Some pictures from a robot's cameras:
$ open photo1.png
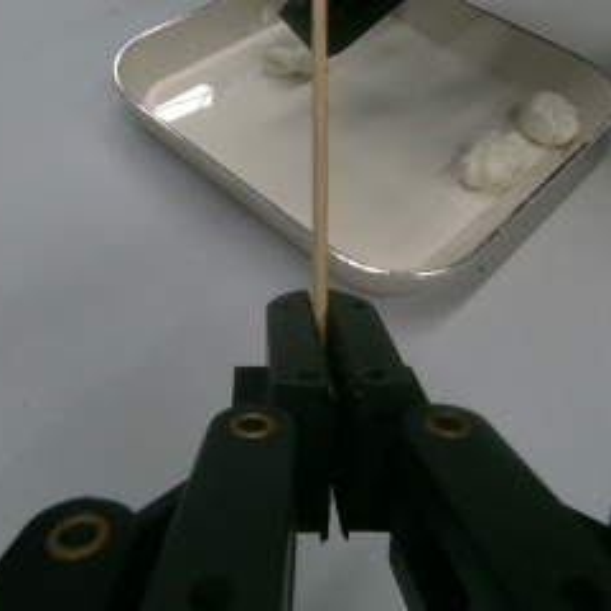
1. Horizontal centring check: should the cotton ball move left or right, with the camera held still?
left
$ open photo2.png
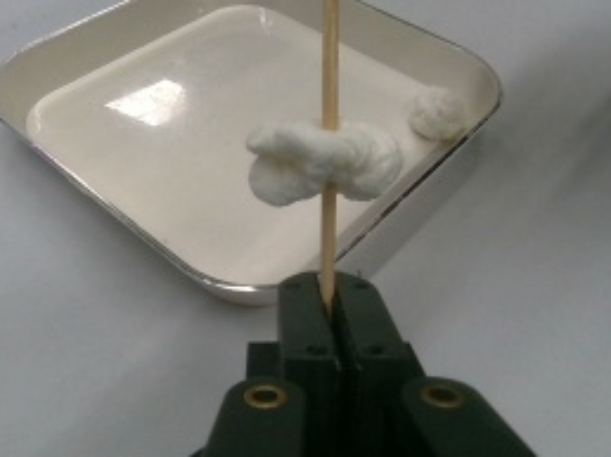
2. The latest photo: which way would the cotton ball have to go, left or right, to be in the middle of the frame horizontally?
left
